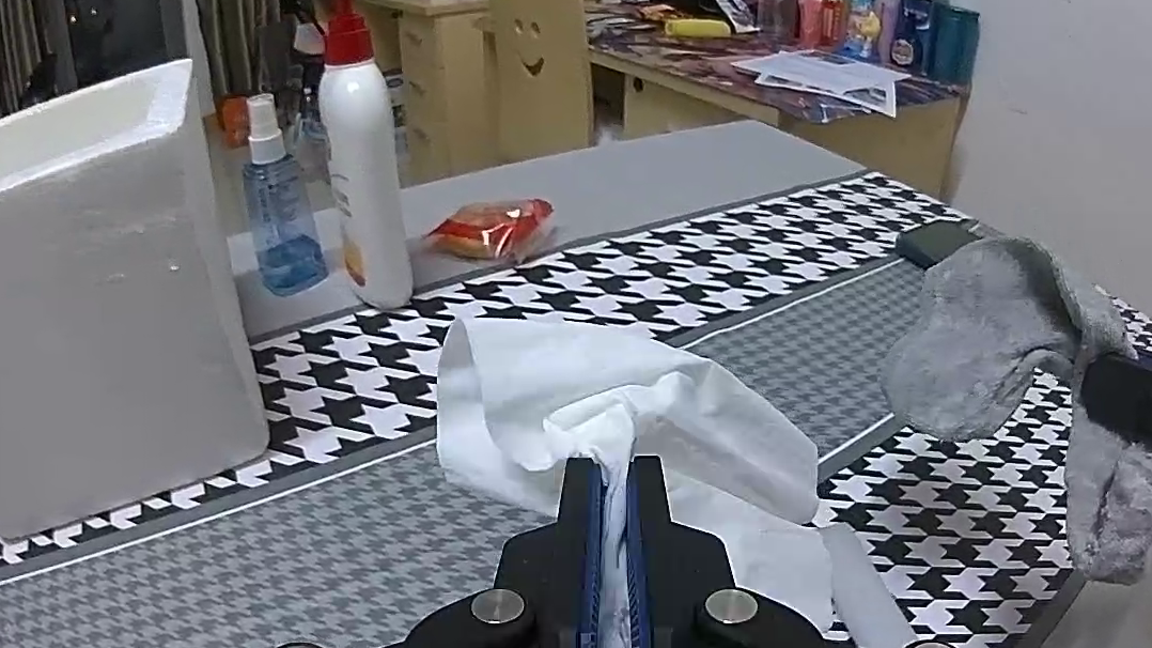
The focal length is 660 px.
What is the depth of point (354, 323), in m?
0.373
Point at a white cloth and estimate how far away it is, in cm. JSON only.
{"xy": [530, 395], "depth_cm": 13.0}
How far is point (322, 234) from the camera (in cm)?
47.0
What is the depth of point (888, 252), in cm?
46.8
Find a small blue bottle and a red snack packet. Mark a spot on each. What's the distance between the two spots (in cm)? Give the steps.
Small blue bottle: at (275, 197), depth ≈ 37.0 cm
Red snack packet: at (483, 231), depth ≈ 43.2 cm
Offset across the image ≈ 12.6 cm
Depth offset = 43.2 − 37.0 = 6.2 cm
Distance = √(offset across the image² + depth offset²) = √(12.6² + 6.2²) = 14.0 cm
